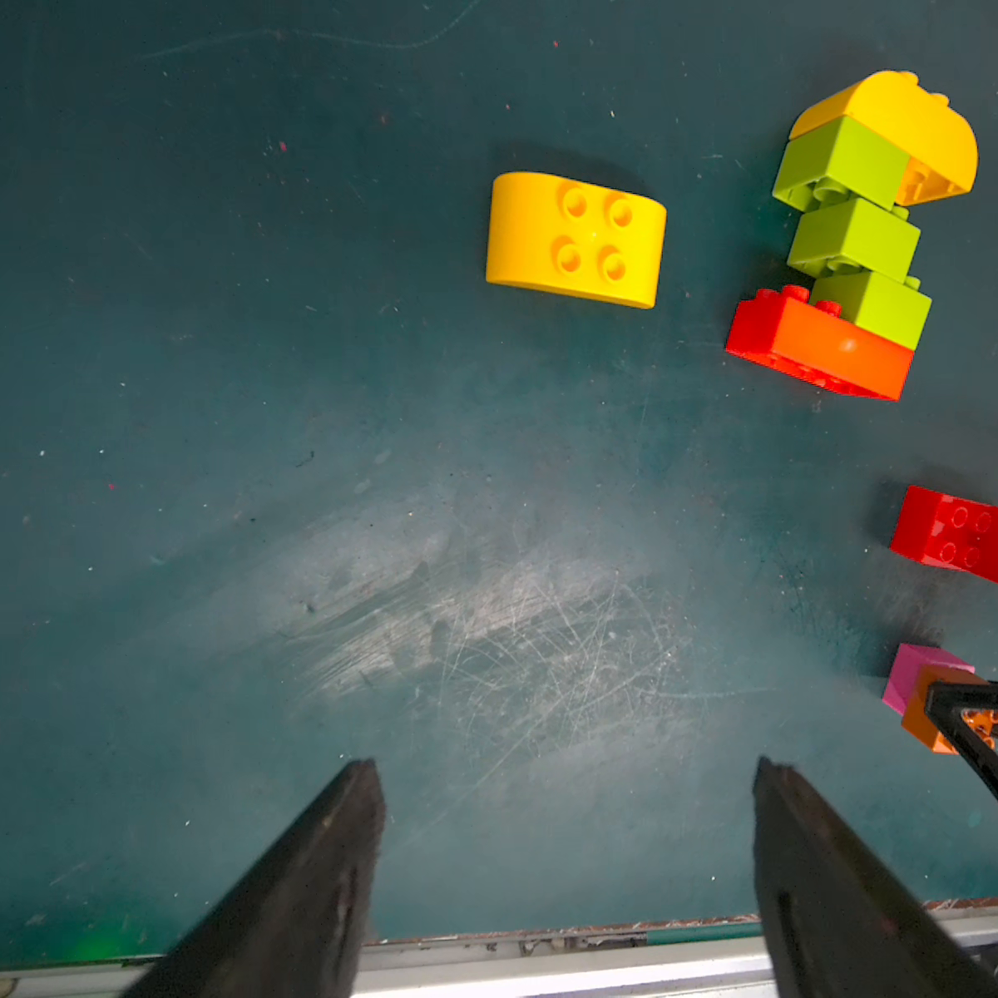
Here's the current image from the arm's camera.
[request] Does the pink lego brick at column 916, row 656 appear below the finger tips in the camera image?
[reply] No.
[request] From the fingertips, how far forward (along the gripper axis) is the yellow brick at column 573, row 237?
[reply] The yellow brick at column 573, row 237 is 0.136 m ahead.
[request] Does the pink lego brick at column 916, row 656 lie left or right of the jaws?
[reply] Going by the photo, right.
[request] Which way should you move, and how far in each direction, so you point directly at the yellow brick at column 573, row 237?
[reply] 0.000 m right and 0.072 m up, then it's aligned.
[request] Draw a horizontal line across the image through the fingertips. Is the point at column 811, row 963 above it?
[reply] No.
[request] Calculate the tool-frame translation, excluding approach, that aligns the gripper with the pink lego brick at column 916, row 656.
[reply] The sideways and vertical offset from the gripper's axis to the pink lego brick at column 916, row 656 is 0.175 m right and 0.114 m down.
